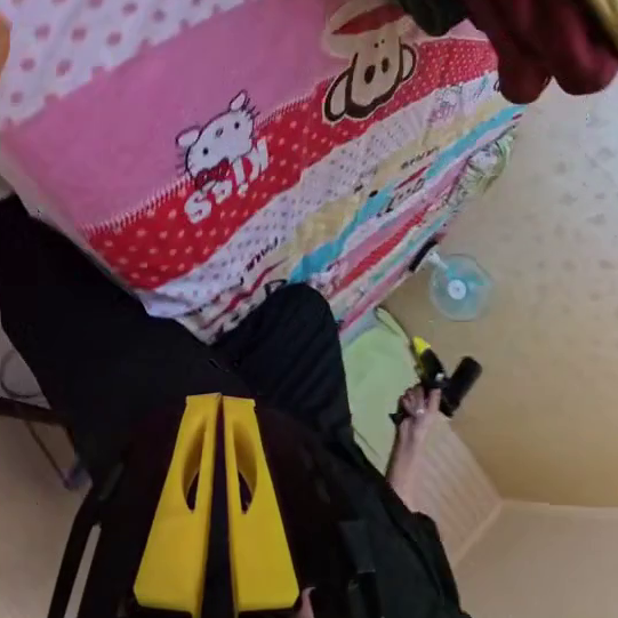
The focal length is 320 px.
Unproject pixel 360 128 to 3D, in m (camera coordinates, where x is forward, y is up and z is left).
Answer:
(0.362, 0.211, -0.068)

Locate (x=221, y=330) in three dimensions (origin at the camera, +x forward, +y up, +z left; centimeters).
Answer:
(44.4, -2.8, 12.2)

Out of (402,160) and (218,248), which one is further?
(402,160)

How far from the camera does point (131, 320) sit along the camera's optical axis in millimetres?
276

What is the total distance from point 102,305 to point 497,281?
5.781 feet

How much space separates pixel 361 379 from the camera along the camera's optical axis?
2249 mm

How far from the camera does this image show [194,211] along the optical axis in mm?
245

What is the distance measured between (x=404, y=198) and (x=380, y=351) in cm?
172.4

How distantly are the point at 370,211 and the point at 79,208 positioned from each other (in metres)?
0.54

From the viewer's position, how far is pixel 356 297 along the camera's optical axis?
1.15 meters

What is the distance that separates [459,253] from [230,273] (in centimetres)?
161.3

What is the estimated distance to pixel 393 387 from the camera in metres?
2.29

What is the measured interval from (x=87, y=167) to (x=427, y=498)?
2.92 meters

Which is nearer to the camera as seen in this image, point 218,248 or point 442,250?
point 218,248

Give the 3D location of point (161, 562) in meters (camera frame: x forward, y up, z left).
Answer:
(0.048, -0.053, 0.029)

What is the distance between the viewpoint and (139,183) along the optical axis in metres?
0.19

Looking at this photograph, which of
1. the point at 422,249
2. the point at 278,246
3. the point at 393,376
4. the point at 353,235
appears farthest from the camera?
the point at 393,376

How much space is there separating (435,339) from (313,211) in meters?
2.05

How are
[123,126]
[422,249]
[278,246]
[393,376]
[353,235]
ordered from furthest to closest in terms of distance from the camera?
[393,376] → [422,249] → [353,235] → [278,246] → [123,126]

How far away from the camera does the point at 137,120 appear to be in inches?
6.06

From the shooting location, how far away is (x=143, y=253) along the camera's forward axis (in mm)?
233

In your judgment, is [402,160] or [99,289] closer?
[99,289]

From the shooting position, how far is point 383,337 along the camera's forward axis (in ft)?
7.80
